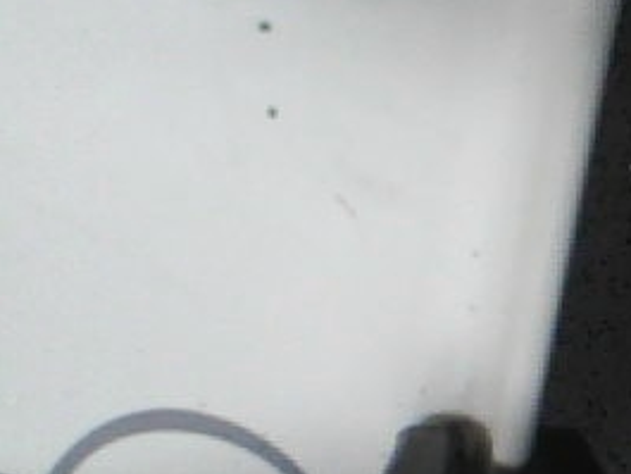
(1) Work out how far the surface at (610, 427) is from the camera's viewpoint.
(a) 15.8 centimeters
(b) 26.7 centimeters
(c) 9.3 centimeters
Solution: b
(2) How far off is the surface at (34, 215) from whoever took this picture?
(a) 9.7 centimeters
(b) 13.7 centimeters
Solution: b
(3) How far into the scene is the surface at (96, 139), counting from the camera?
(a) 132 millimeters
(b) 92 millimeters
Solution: a
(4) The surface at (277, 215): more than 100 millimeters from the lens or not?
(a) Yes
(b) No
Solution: a
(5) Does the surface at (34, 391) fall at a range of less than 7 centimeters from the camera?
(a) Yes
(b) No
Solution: b
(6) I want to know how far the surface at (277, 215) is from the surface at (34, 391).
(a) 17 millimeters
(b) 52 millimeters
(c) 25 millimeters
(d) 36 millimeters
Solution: d
